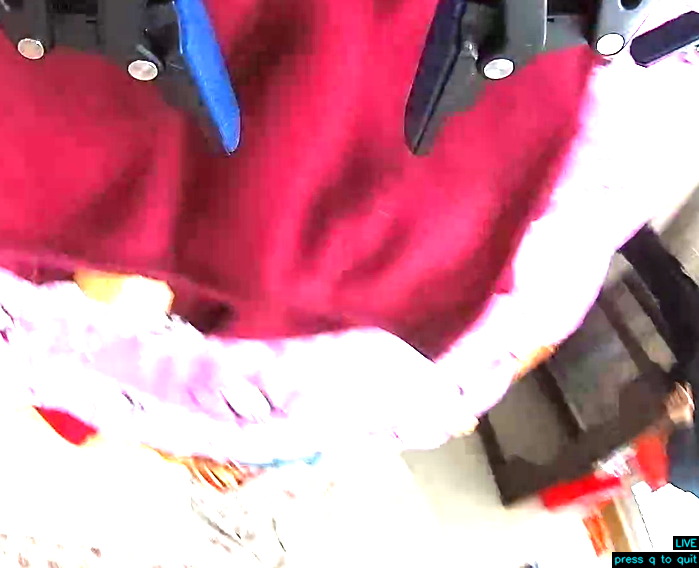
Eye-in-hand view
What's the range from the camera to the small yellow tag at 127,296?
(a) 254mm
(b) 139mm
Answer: b
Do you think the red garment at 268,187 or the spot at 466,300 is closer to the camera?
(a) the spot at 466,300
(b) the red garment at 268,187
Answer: b
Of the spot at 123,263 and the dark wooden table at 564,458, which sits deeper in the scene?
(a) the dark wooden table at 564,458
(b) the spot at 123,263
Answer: a
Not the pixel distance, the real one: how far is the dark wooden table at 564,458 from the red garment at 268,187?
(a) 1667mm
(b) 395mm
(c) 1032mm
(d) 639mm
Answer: a
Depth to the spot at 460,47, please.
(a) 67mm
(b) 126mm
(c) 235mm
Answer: a
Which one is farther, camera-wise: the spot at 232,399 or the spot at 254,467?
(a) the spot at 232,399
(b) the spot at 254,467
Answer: b
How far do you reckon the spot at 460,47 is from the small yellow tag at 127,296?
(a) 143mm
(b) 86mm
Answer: a
